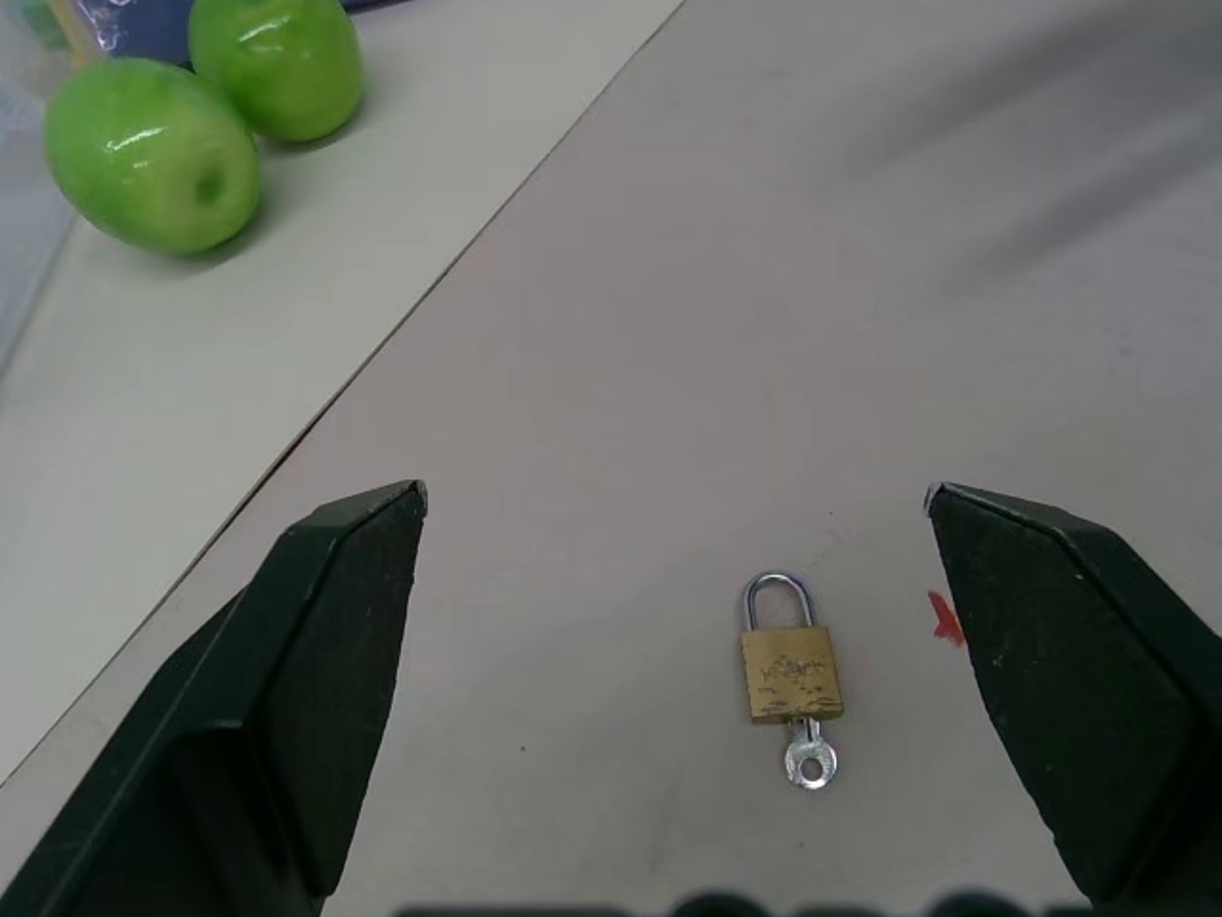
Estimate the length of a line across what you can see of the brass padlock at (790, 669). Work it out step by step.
Physical size ≈ 5.5 cm
Edge pixels: (774, 571), (810, 787)
Apparent size = sqrt((810 - 774)^2 + (787 - 571)^2) = 219 px
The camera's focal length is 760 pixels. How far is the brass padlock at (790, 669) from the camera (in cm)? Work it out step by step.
Distance from the camera = focal length * physical size / apparent size = 760 * 5.5 / 219 = 19.1 cm
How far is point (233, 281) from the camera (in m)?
0.305
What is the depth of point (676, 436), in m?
0.237
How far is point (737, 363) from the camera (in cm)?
25.0
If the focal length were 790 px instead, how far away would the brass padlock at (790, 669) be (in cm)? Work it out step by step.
Distance from the camera = focal length * physical size / apparent size = 790 * 5.5 / 219 = 19.8 cm
